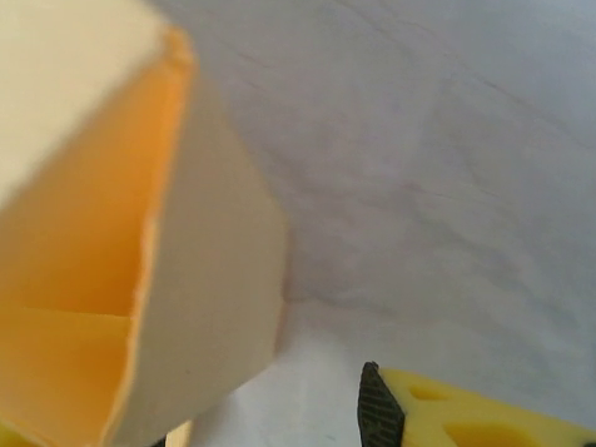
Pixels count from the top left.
1. Which of these two is further from the camera: pixel (232, 8), pixel (8, 194)?
pixel (232, 8)
2. Which of these two is further from the camera: pixel (236, 51), pixel (557, 398)?
pixel (236, 51)
3. How far is it from pixel (236, 51) over to pixel (381, 168) in cm? A rough figure will do. Leave out the unit.
6
4. How far away from the viewer does pixel (529, 153) sit in cm? A rough figure will do. Leave out the unit.
14
5. Tell me the distance between the camera and pixel (512, 154). (in cm) A rough figure will do. Leave out the unit.
14
6. Find out if pixel (381, 168) is farther than 8 centimetres from the camera
Yes.
